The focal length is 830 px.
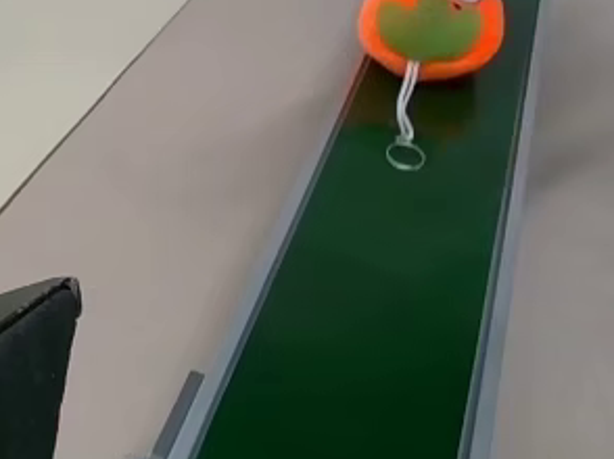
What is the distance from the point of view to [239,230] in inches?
15.82

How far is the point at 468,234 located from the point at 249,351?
0.104 meters

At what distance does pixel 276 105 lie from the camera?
0.478 m

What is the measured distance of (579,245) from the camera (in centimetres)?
42.7

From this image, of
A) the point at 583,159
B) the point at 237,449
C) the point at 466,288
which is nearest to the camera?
the point at 237,449

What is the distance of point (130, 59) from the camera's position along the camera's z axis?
48.9 centimetres

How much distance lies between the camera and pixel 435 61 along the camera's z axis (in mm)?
363

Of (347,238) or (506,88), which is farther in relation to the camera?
(506,88)

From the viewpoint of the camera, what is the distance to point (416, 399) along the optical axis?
0.257 m

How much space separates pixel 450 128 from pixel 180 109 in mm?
169

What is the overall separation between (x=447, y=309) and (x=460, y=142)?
0.321ft

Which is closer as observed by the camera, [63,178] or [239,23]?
[63,178]

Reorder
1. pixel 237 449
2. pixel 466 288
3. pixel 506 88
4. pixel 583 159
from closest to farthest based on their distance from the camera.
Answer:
pixel 237 449
pixel 466 288
pixel 506 88
pixel 583 159

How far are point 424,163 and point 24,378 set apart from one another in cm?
27.5

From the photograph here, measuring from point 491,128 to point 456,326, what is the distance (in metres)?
0.121

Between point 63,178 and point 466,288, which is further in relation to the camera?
point 63,178

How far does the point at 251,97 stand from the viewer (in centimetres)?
48.2

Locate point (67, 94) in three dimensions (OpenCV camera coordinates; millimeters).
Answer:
(-134, -75, 458)

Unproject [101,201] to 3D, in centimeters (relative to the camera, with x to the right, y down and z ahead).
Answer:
(-10.2, -1.4, 40.4)

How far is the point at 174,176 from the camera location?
425 millimetres

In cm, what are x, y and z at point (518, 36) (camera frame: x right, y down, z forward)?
(10.8, -9.9, 42.7)

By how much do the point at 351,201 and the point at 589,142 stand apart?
234 mm

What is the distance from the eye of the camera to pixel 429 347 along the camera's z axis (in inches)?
10.73
